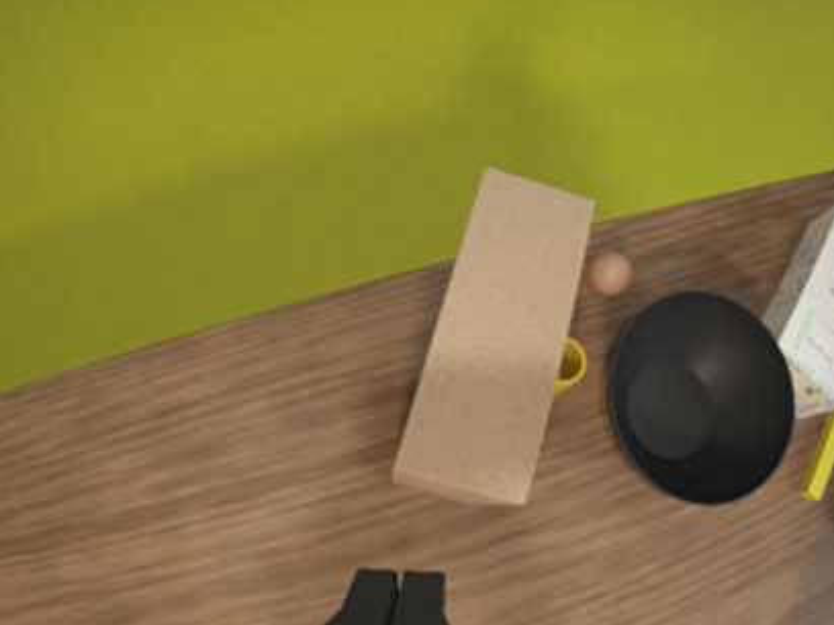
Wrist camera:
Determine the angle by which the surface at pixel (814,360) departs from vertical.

approximately 89°

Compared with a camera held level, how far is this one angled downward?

approximately 72°

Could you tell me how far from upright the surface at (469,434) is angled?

approximately 90°

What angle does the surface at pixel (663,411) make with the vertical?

approximately 90°

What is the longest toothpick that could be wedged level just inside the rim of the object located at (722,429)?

approximately 17.2 cm

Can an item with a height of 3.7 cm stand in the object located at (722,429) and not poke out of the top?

yes

